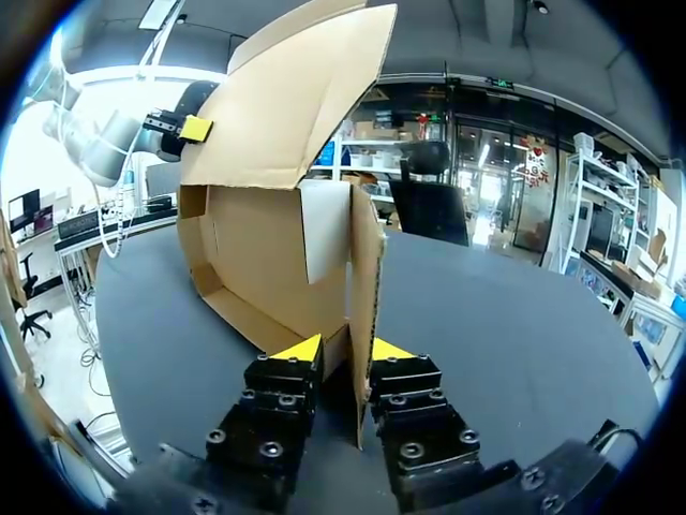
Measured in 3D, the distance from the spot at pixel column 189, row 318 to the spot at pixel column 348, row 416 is 188 millimetres.
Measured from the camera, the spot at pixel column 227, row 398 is 118 millimetres away.
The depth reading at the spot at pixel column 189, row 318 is 193 millimetres.
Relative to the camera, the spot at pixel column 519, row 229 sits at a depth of 2961 millimetres.
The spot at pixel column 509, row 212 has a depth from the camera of 3009 millimetres.
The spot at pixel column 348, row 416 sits 121 millimetres from the camera.
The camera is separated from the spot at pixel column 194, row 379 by 125 millimetres.
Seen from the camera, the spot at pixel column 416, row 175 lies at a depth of 880 millimetres.
